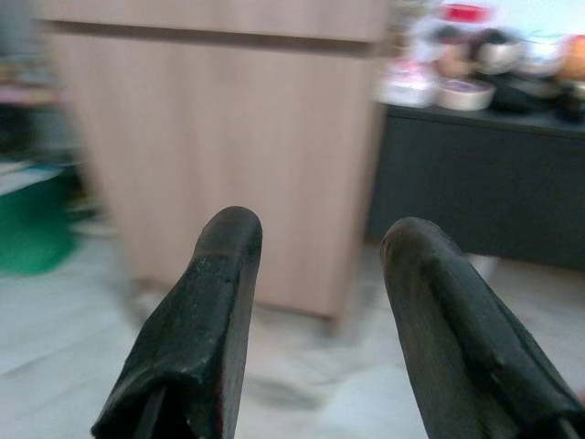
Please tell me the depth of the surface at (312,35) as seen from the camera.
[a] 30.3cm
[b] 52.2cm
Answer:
b
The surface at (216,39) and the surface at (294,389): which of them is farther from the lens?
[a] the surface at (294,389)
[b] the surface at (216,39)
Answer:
a
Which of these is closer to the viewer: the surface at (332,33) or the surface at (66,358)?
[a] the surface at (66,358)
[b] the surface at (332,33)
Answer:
b
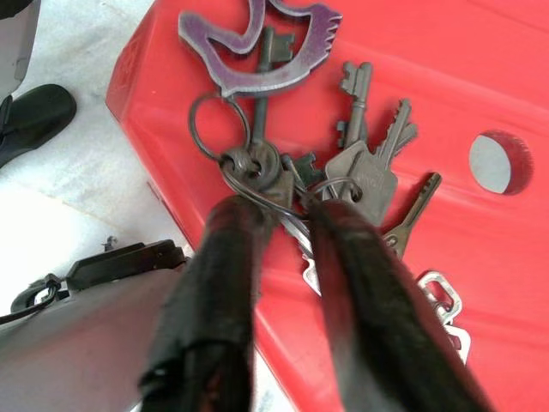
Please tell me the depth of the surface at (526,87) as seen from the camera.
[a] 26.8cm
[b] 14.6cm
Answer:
b
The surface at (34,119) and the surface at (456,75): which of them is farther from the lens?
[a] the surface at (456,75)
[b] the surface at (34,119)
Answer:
b
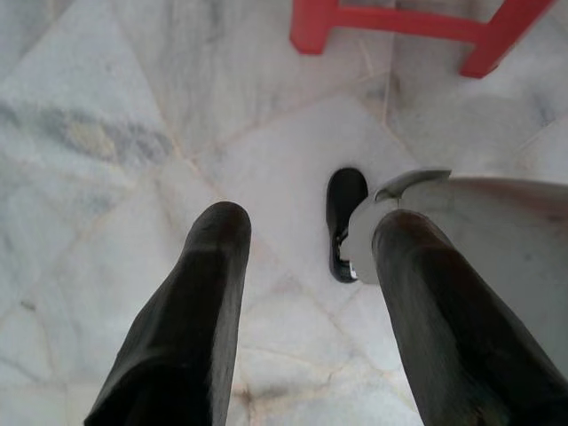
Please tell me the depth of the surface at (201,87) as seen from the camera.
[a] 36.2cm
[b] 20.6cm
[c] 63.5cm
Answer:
c
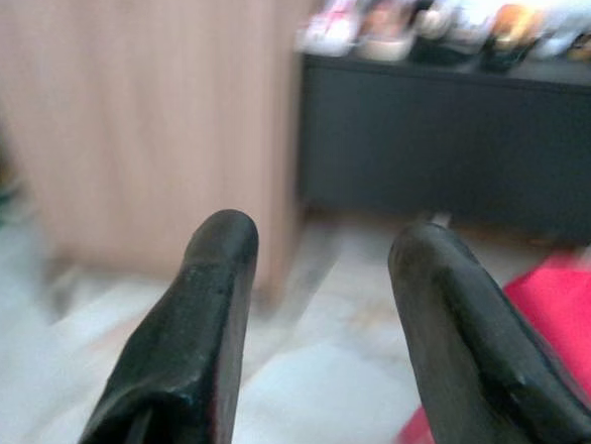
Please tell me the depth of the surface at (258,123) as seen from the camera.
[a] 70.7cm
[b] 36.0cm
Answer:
a
